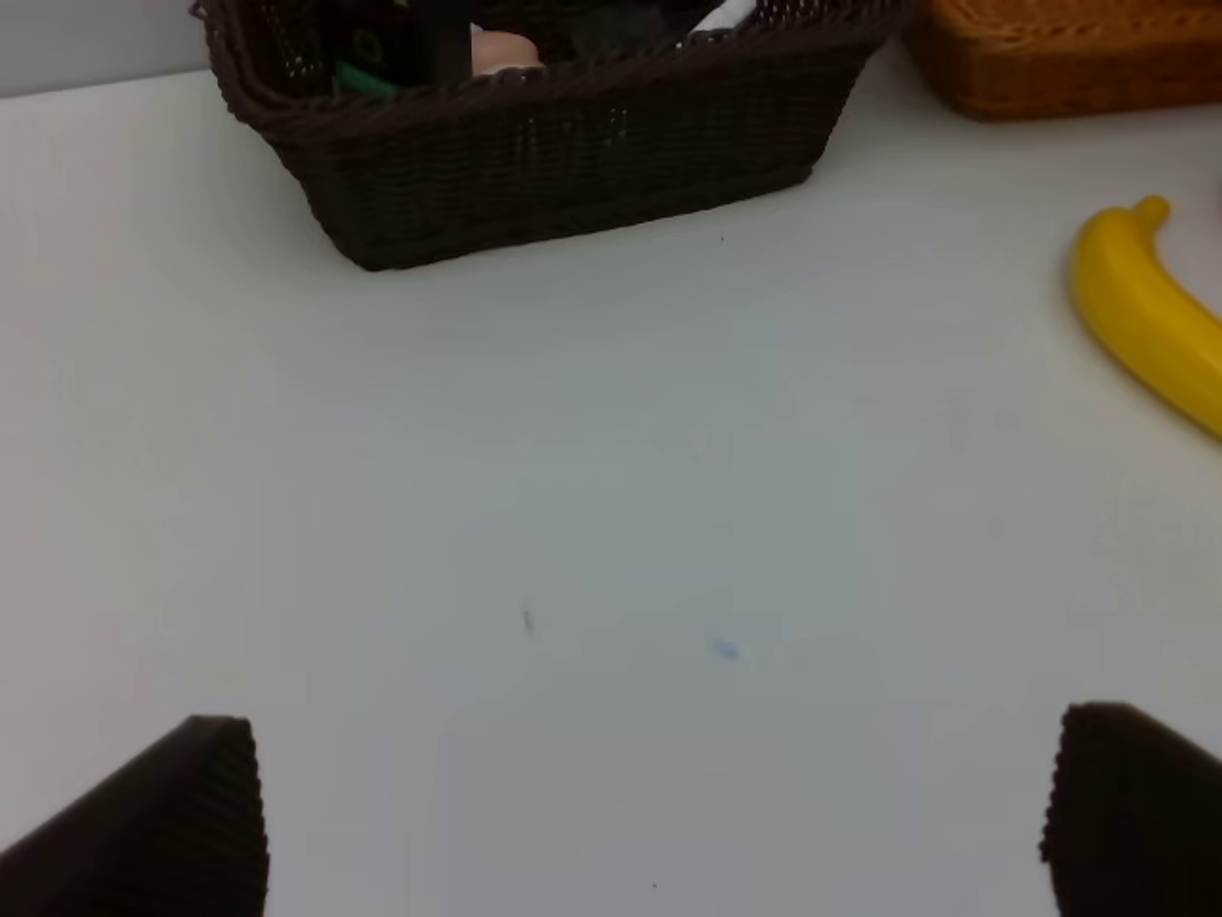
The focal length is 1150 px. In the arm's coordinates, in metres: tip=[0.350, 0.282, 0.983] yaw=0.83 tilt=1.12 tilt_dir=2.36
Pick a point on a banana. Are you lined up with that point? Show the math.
Banana: pixel (1156, 316)
Spot straight below the gripper: below the picture
Offset right in the picture ≈ 0.210 m
Offset up in the picture ≈ 0.265 m
Picture right, in the arm's axes = (cos(yaw), sin(yaw)) = (cos(0.83), sin(0.83)) = (0.675, 0.738)
Picture up, in the arm's axes = (-sin(yaw), cos(yaw)) = (-0.738, 0.675)
Move = offset right × picture right + offset up × picture up = 0.210 × (0.675, 0.738) + 0.265 × (-0.738, 0.675) = (-0.054, 0.334) m
Target = tip + move = (0.350, 0.282) + (-0.054, 0.334) = (0.296, 0.616) m
Length of the move = √((-0.054)² + 0.334²) = 0.338 m
Lined up (within 0.02 m)? 0.338 ≥ 0.02, so no
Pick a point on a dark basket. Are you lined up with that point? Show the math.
Dark basket: pixel (556, 144)
Spot straight below the gripper: below the picture
Offset right in the picture ≈ -0.013 m
Offset up in the picture ≈ 0.338 m
Picture right, in the arm's axes = (cos(yaw), sin(yaw)) = (cos(0.83), sin(0.83)) = (0.675, 0.738)
Picture up, in the arm's axes = (-sin(yaw), cos(yaw)) = (-0.738, 0.675)
Move = offset right × picture right + offset up × picture up = -0.013 × (0.675, 0.738) + 0.338 × (-0.738, 0.675) = (-0.258, 0.219) m
Target = tip + move = (0.350, 0.282) + (-0.258, 0.219) = (0.092, 0.501) m
Length of the move = √((-0.258)² + 0.219²) = 0.338 m
Lined up (within 0.02 m)? 0.338 ≥ 0.02, so no
